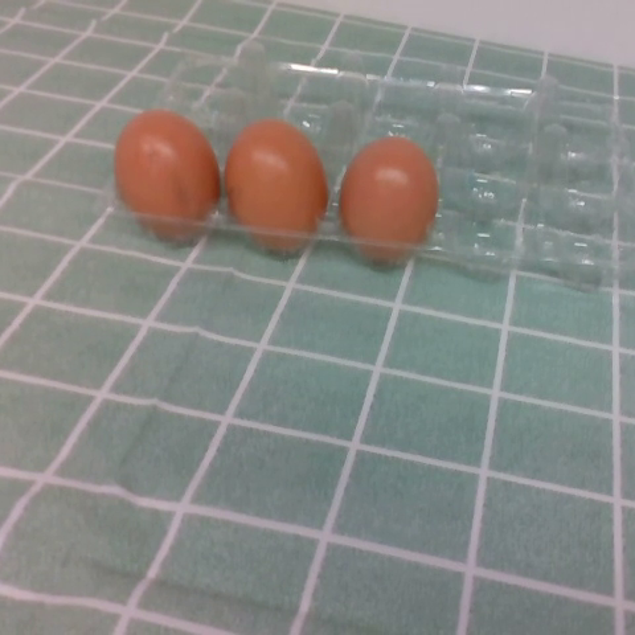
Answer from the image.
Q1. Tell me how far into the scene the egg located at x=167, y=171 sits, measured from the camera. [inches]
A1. Looks like 12.6 inches.

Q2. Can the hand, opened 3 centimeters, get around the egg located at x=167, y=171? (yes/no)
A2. no

